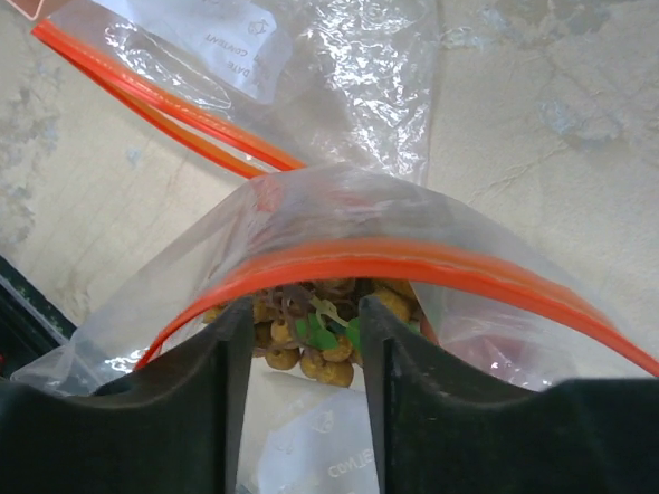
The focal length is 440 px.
Question: With x increasing rightward, is the step dx from the image centre to the orange zip strip at (x=92, y=60) positive?
Answer: No

Question: To keep clear of the orange zip strip at (x=92, y=60), should the operator jog the gripper to the right or left, as seen in the camera image?
Answer: Right

